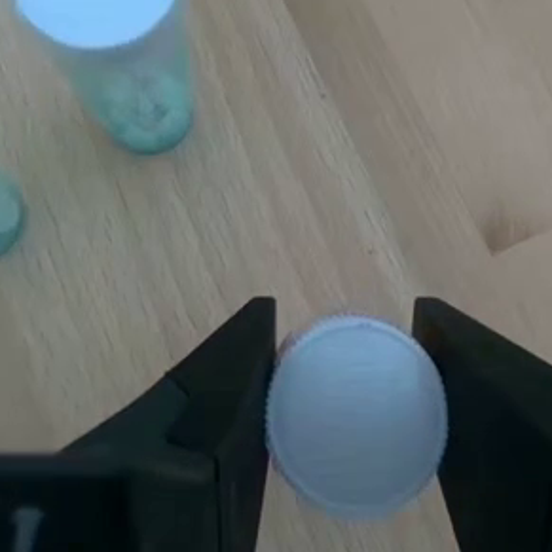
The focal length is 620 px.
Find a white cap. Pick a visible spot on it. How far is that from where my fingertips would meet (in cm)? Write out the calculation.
Where the fingertips would meet: pixel (354, 322), depth ~ 10.9 cm
White cap: pixel (357, 406), depth ~ 8.5 cm
Ahead = object depth - fingertip depth = 8.5 - 10.9 = -2.4 cm
Right of the fingertips ~ -0.2 cm
Down from the fingertips ~ 0.8 cm
Straight-line distance = sqrt(ahead**2 + right**2 + down**2) = sqrt((-2.4)**2 + (-0.2)**2 + 0.8**2) = 2.5 cm
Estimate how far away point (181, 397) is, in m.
0.068
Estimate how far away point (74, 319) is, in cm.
14.5
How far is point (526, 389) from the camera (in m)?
0.072
